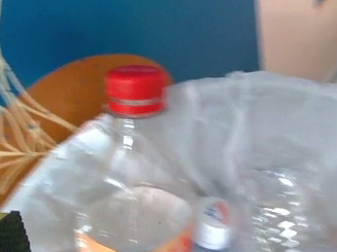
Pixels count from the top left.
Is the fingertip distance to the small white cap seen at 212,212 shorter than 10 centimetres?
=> no
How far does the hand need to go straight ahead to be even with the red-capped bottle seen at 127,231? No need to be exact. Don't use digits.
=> nine centimetres
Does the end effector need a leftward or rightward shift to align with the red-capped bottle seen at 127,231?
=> left
